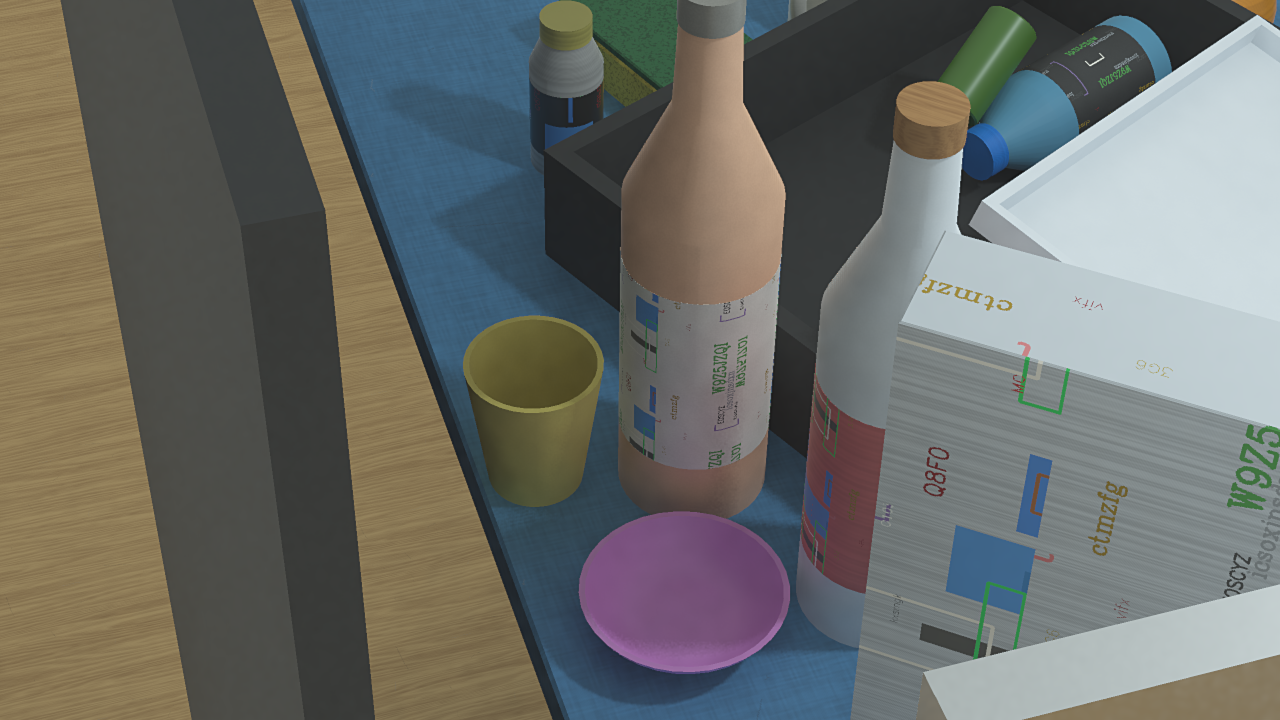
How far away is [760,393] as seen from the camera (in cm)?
117.8

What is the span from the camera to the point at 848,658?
1.158 meters

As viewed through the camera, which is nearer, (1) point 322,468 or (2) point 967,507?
(1) point 322,468

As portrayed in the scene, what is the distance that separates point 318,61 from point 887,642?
2.244 ft

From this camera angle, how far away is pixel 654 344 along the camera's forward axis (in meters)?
1.142

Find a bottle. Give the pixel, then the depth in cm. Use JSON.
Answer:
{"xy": [563, 77], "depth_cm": 136.4}

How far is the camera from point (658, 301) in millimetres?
1122

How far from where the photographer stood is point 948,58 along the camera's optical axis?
1.502 m

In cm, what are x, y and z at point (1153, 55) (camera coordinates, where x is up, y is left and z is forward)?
(17.9, -30.2, 142.2)

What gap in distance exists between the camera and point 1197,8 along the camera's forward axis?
1435 millimetres

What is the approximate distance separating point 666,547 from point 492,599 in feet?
3.935

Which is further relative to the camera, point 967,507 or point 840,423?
point 840,423

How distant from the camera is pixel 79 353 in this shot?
2617mm

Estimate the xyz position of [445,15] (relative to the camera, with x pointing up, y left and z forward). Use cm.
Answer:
(21.8, 12.3, 153.2)

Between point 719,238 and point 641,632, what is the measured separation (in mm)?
203

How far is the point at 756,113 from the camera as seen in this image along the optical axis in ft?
4.637

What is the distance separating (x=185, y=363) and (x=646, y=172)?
257 millimetres

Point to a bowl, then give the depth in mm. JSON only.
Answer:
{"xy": [684, 592], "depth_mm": 1181}

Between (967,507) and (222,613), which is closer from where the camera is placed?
(967,507)
